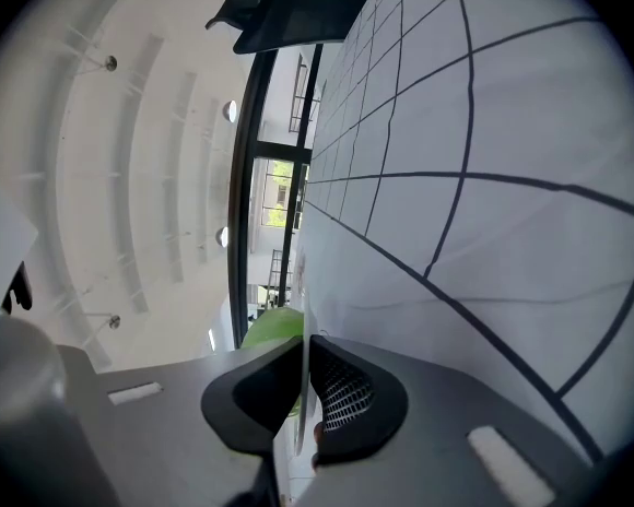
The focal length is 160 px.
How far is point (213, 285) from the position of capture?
162.67 inches

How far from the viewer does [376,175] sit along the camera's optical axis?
0.396 feet

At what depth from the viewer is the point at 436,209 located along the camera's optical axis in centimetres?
6.6

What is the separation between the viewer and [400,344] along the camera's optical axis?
78 millimetres

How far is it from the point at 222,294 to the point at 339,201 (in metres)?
4.65

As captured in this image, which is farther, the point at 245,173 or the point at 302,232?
the point at 245,173

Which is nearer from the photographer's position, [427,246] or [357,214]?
[427,246]

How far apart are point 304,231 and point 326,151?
0.667 ft

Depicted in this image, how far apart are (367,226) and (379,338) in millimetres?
83

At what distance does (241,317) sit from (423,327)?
2.655 ft

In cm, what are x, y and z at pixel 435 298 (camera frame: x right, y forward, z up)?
(5.2, 6.3, -2.0)

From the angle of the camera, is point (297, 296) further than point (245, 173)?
No

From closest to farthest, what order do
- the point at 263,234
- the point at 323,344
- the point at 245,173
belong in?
the point at 323,344 → the point at 245,173 → the point at 263,234

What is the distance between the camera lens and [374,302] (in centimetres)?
10.9

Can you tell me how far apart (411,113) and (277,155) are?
570mm

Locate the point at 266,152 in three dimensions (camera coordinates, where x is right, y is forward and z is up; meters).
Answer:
(-0.181, 0.526, 0.367)

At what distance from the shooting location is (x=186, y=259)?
12.593 ft

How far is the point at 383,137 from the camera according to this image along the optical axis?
0.11 m

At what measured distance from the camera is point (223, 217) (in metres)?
5.09

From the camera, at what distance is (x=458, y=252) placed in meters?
0.05

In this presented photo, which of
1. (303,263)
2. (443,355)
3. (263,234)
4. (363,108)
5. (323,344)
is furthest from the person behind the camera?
(263,234)

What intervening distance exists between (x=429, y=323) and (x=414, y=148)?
94 millimetres

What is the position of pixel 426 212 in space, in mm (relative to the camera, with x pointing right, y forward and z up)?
(54, 72, 20)
